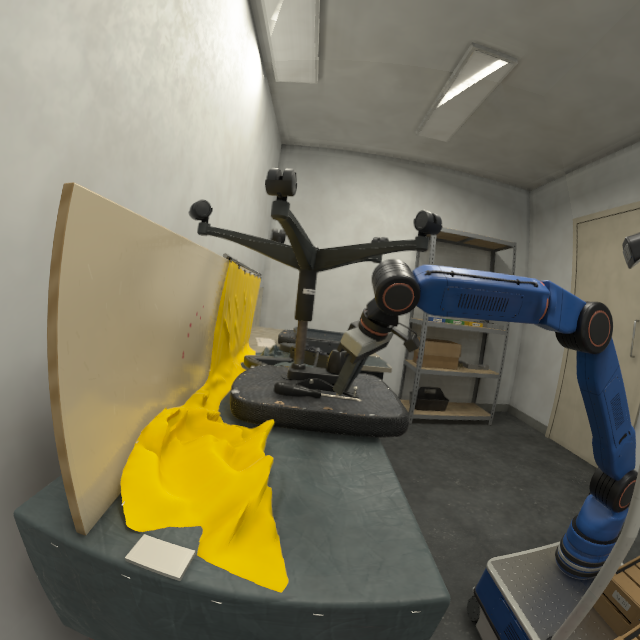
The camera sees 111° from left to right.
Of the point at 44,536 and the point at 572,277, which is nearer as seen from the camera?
the point at 44,536

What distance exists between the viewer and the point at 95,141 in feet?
1.760

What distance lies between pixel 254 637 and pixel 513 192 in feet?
13.540

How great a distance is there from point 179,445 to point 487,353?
3.450 m

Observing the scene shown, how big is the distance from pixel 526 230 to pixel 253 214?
298.9 cm

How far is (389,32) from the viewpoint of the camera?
4.388 ft

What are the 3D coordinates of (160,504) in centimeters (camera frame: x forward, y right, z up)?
(35.9, -21.3, -24.6)

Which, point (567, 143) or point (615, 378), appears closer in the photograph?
point (615, 378)

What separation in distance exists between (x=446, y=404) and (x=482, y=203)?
2164 millimetres

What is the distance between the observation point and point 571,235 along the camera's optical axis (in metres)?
2.459

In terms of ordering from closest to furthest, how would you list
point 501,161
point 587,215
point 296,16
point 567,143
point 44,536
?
point 44,536 → point 296,16 → point 567,143 → point 587,215 → point 501,161

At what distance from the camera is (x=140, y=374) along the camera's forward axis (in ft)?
1.517

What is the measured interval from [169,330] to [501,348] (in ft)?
11.653

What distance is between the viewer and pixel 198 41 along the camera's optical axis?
32.82 inches

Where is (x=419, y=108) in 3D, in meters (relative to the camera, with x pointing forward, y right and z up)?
(2.112, 0.766, 1.627)

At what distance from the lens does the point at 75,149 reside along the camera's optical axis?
0.481 metres

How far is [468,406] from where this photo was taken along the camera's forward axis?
3.158 metres

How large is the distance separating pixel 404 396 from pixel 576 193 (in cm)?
272.1

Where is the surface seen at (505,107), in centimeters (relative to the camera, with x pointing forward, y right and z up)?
(179.3, 134.6, 154.1)

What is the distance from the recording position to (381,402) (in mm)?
831

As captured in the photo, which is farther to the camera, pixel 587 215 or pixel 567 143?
pixel 587 215

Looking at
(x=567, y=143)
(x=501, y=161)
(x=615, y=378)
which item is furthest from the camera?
(x=501, y=161)

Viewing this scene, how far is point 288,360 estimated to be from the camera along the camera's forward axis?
1370 mm
